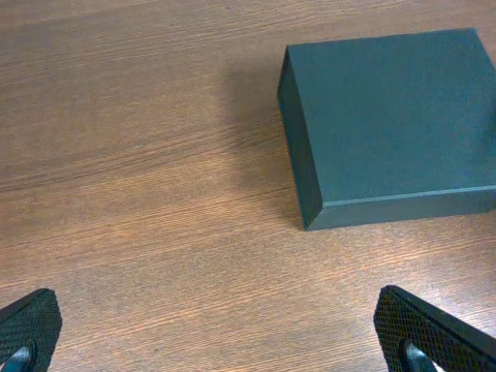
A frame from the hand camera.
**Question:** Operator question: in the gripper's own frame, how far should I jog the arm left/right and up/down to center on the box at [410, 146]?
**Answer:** right: 17.4 centimeters / down: 2.9 centimeters

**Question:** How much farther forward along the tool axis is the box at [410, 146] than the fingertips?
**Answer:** 21.9 centimeters

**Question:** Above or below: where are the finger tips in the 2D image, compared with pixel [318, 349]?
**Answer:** above

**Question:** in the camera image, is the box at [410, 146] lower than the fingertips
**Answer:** no

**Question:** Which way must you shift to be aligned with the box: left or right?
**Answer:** right

